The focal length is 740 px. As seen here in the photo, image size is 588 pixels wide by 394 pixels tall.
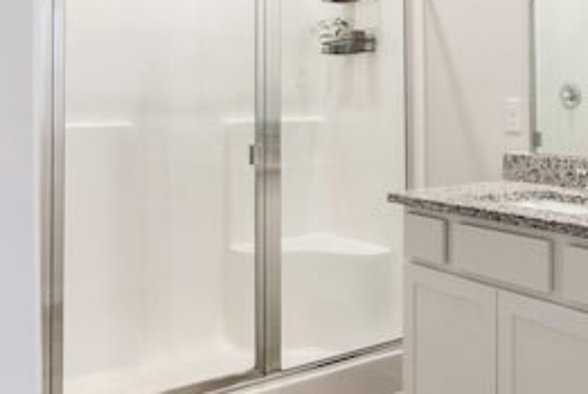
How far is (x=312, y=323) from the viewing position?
306 centimetres

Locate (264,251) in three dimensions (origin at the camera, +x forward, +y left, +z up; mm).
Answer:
(2882, 93, -196)

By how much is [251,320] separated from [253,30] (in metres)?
1.09

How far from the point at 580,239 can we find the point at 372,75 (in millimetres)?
1628

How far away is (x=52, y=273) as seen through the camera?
98.8 inches

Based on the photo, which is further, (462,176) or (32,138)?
(462,176)

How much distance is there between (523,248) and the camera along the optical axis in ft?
5.85

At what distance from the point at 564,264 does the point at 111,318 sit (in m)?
1.95

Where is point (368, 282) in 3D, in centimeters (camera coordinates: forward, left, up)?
(322, -33, -36)

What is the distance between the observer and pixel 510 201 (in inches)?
85.3

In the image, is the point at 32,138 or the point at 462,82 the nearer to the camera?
the point at 32,138

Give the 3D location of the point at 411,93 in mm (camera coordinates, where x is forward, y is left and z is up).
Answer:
(3027, -492, 433)

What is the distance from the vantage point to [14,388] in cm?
222

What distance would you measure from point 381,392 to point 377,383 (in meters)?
0.05

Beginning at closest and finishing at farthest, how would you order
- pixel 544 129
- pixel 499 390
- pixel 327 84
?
pixel 499 390, pixel 544 129, pixel 327 84

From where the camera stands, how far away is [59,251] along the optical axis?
2.51 meters

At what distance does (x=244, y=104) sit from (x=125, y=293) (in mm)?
884

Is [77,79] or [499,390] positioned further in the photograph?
[77,79]

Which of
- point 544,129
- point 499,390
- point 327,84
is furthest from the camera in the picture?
point 327,84

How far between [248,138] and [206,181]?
0.24 m

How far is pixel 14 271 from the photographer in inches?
86.1

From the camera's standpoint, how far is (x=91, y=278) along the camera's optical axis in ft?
9.99

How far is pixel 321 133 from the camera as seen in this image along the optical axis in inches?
121
